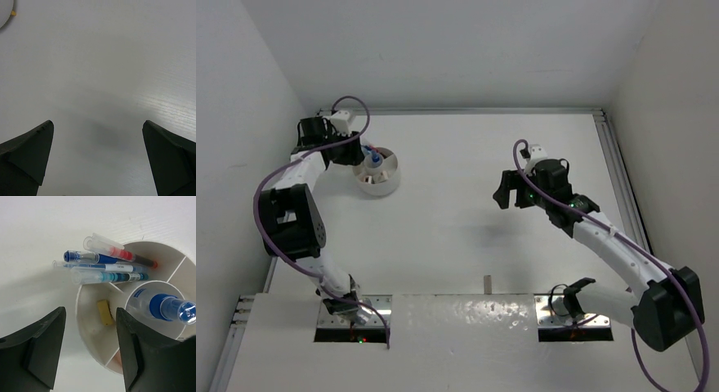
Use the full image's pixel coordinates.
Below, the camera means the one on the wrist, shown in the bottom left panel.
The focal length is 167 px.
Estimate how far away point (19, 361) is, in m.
0.061
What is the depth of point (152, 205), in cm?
25.8
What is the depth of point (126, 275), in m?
0.170
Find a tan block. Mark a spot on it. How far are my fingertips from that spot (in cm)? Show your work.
Where the fingertips would meet: at (90, 310), depth ≈ 14.9 cm
Tan block: at (105, 312), depth ≈ 20.8 cm
Ahead = object depth - fingertip depth = 20.8 - 14.9 = 5.9 cm
Right of the fingertips ≈ 1.6 cm
Down from the fingertips ≈ 0.9 cm
Total distance = √(ahead² + right² + down²) = √(5.9² + 1.6² + 0.9²) = 6.2 cm
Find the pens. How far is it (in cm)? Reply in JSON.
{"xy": [104, 269], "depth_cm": 15.1}
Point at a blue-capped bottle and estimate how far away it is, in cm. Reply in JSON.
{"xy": [167, 307], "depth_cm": 12.5}
